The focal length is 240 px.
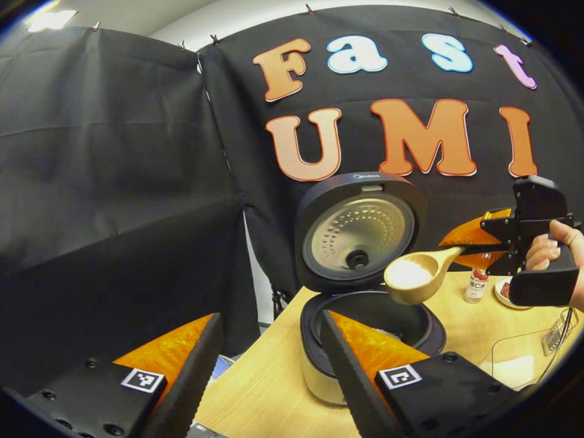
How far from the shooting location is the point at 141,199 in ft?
1.985

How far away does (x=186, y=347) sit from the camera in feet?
0.295

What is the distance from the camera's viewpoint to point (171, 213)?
711mm

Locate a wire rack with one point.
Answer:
[557,328]

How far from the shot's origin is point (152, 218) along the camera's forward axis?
2.080ft

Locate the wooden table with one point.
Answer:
(260, 405)

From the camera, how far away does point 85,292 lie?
1.312ft

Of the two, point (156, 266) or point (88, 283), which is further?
point (156, 266)

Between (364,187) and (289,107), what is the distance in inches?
28.56

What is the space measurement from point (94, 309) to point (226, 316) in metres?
0.678

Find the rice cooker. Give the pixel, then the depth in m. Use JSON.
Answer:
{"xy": [325, 383], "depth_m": 0.256}

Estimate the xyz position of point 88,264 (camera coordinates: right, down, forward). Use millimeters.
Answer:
(-520, 138, 419)

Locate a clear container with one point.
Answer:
[514,365]

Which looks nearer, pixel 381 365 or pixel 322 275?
pixel 381 365

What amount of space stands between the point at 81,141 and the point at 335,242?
0.708 metres

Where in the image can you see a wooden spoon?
[412, 274]

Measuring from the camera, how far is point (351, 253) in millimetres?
409

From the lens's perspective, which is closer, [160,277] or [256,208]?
[160,277]

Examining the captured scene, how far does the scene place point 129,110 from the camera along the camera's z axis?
56.2cm

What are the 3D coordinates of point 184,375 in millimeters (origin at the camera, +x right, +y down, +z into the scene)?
(-41, 73, 66)

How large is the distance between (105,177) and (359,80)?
0.919 metres

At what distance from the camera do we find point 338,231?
373 mm
